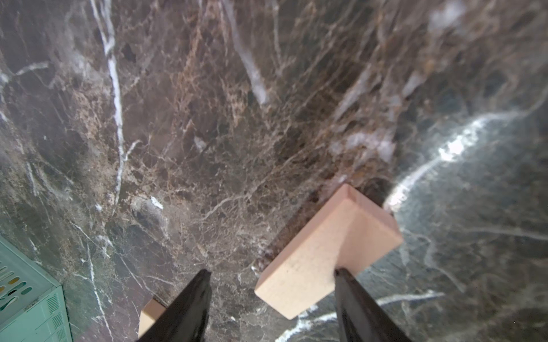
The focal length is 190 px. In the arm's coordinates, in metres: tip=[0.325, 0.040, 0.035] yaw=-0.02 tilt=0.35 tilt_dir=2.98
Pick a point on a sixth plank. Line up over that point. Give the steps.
Sixth plank: pixel (326, 251)
Going straight down, the gripper lands at: (280, 262)
Gap right in the picture ≈ 0.023 m
Gap up in the picture ≈ 0.014 m
Picture right, in the arm's axes = (cos(yaw), sin(yaw)) = (cos(-0.02), sin(-0.02)) = (1.000, -0.020)
Picture up, in the arm's axes = (-sin(yaw), cos(yaw)) = (0.020, 1.000)
Move = gap right · picture right + gap up · picture up = 0.023 · (1.000, -0.020) + 0.014 · (0.020, 1.000) = (0.023, 0.014) m
New position = tip + move = (0.325, 0.040) + (0.023, 0.014) = (0.348, 0.054) m
Length of the move = √(0.023² + 0.014²) = 0.027 m
Lined up to begin with (within 0.02 m)? 0.027 ≥ 0.02, so no
